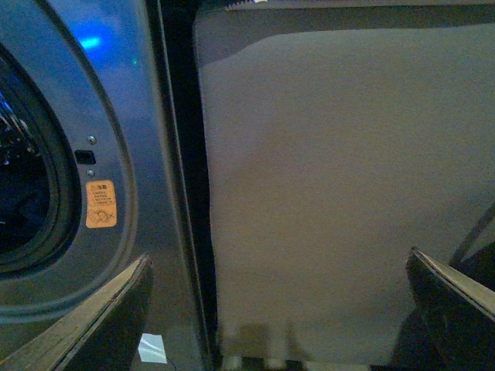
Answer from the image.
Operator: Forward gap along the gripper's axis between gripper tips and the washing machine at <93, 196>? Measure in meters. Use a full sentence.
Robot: Looking down the gripper's axis, the fingertips are behind the washing machine at <93, 196> by 0.198 meters.
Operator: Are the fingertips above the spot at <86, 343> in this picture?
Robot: Yes.
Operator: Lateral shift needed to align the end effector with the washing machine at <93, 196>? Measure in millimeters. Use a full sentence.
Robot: The sideways correction needed to align the end effector with the washing machine at <93, 196> is 170 millimeters left.
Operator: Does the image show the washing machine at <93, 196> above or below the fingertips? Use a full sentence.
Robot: In the image, the washing machine at <93, 196> is above the fingertips.
